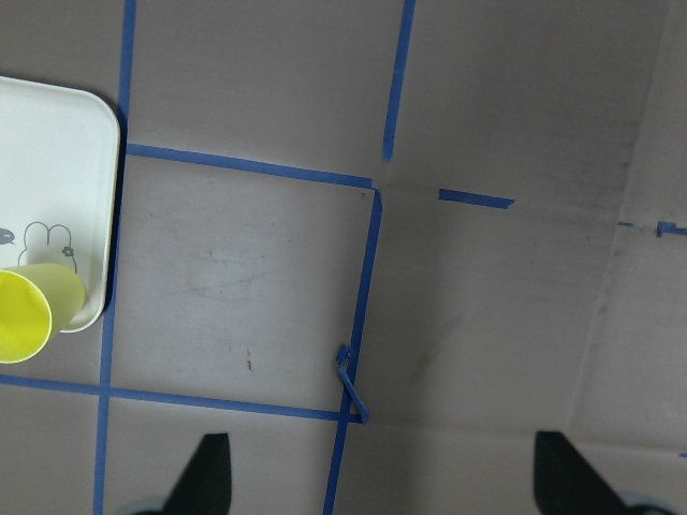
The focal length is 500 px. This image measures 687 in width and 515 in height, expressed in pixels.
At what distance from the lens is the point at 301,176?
0.465 meters

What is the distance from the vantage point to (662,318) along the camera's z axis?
0.512 meters

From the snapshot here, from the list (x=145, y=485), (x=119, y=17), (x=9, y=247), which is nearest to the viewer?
(x=119, y=17)

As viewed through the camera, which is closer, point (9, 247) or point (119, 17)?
point (119, 17)

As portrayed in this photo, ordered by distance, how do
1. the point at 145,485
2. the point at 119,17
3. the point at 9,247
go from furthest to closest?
the point at 145,485 > the point at 9,247 > the point at 119,17

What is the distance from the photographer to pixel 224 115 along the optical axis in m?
0.451

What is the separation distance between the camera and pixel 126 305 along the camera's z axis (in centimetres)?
48.0

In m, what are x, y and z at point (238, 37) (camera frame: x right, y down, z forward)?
(-0.097, -0.195, 0.439)

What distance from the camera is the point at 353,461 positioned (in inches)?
20.64

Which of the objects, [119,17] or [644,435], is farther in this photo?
[644,435]

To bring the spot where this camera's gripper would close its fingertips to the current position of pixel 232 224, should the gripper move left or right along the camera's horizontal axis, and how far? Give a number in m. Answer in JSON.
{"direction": "left", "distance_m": 0.121}

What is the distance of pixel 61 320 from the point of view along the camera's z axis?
0.418 m

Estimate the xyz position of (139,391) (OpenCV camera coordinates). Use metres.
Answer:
(-0.209, 0.134, 0.497)

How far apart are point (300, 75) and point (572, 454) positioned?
0.398m

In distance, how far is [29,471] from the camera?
0.508 metres

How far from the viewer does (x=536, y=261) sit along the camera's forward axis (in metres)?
0.493

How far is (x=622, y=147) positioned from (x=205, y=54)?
1.307 feet

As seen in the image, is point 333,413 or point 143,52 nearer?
point 143,52

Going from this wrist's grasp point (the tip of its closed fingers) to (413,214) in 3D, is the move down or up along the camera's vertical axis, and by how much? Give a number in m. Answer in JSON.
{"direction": "up", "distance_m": 0.100}

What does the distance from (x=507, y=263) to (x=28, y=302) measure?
17.85 inches

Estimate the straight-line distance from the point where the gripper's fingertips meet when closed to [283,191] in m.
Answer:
0.337

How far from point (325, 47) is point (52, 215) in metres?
0.294

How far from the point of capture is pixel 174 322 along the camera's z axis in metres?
0.485

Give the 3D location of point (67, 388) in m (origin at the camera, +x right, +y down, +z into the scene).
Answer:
(-0.279, 0.131, 0.493)

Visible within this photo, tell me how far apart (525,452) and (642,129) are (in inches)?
13.76

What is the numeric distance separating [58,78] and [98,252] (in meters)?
0.158

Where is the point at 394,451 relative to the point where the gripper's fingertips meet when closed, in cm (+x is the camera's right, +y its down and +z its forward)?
(3.7, 14.7, 36.4)
